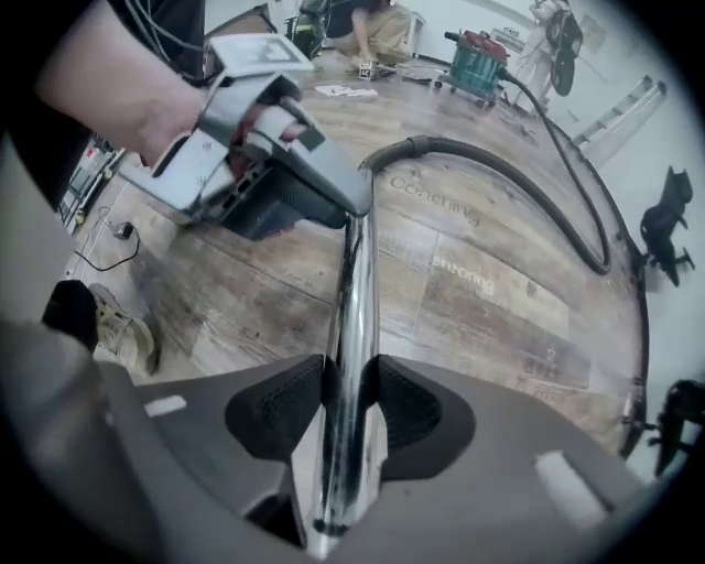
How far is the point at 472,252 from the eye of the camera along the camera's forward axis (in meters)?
0.265

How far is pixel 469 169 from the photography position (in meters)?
0.337

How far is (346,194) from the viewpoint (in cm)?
12.3

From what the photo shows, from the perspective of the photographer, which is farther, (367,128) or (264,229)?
(367,128)

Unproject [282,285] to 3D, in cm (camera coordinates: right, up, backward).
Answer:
(-11.1, -1.1, -24.5)

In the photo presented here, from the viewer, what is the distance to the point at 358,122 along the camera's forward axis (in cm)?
38.8

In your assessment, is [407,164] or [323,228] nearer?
[323,228]

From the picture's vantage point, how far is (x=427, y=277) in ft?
0.826

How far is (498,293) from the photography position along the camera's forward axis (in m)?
0.243

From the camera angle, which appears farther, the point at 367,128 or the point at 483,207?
the point at 367,128

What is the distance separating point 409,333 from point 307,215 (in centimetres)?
20.2

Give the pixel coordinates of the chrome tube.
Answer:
[355,274]

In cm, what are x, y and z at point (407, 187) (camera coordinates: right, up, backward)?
(10.6, 18.4, -30.6)

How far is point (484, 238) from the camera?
275 mm

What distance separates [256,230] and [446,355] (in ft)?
0.953

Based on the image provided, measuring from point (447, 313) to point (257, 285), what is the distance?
0.302m

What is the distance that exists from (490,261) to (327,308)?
0.997 ft

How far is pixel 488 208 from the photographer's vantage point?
0.299m
